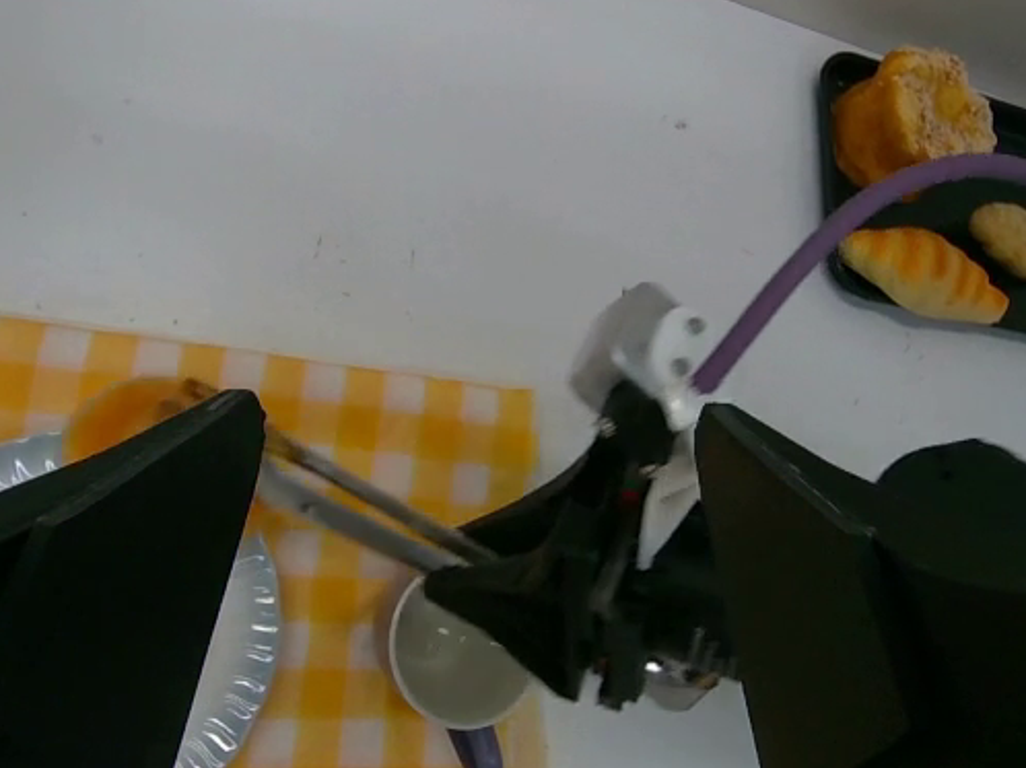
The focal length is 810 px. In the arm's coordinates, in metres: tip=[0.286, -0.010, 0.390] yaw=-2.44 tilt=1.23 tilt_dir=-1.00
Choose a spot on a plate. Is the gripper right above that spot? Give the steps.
Plate: pixel (240, 664)
Where the gripper would land: (291, 540)
Error right in the picture ≈ -0.024 m
Error up in the picture ≈ -0.067 m
Picture right, in the arm's axes = (cos(yaw), sin(yaw)) = (cos(-2.44), sin(-2.44)) = (-0.764, -0.645)
Picture up, in the arm's axes = (-sin(yaw), cos(yaw)) = (0.645, -0.764)
Move = error right × picture right + error up × picture up = -0.024 × (-0.764, -0.645) + (-0.067) × (0.645, -0.764) = (-0.025, 0.067) m
New position = tip + move = (0.286, -0.010) + (-0.025, 0.067) = (0.261, 0.057) m
Length of the move = √((-0.025)² + 0.067²) = 0.072 m
Lined up (within 0.02 m)? 0.072 ≥ 0.02, so no
